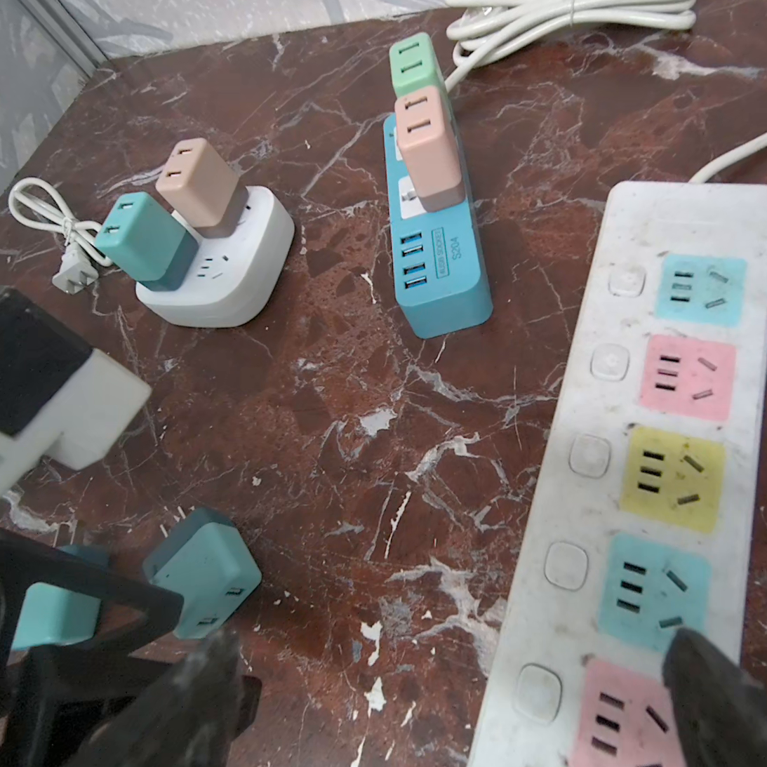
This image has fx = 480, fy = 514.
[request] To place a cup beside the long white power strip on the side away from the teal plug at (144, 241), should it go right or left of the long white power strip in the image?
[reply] right
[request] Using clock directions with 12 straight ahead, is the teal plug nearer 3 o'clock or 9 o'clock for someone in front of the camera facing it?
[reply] 3 o'clock
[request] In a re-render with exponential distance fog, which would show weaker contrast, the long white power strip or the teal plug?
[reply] the teal plug
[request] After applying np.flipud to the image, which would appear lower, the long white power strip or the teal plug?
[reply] the teal plug
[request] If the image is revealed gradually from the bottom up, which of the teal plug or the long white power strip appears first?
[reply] the long white power strip
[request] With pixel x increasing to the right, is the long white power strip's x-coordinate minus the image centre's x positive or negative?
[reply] positive
